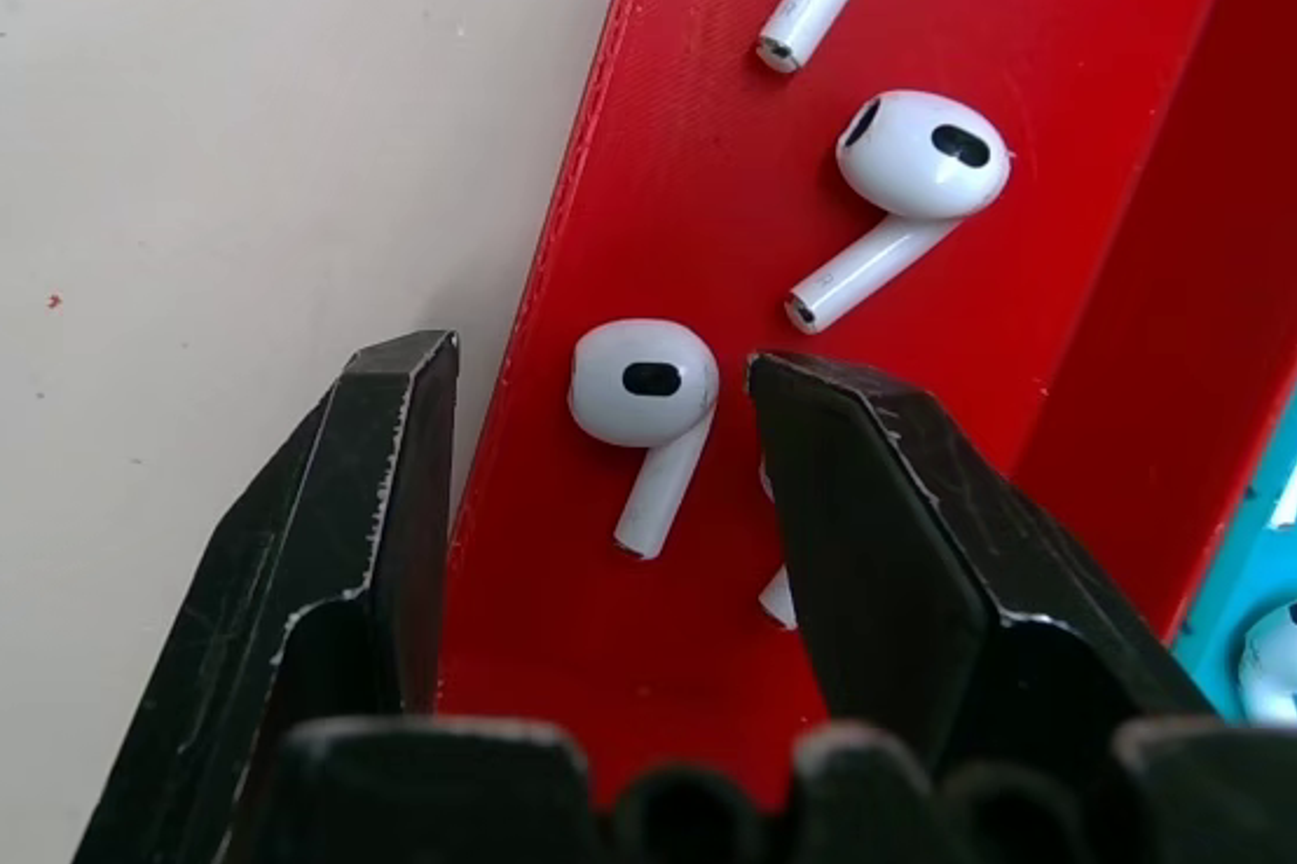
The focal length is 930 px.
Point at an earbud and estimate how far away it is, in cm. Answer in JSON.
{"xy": [916, 153], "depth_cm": 9.7}
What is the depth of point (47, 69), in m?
0.100
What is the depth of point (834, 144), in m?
0.106
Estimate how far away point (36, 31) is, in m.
0.099
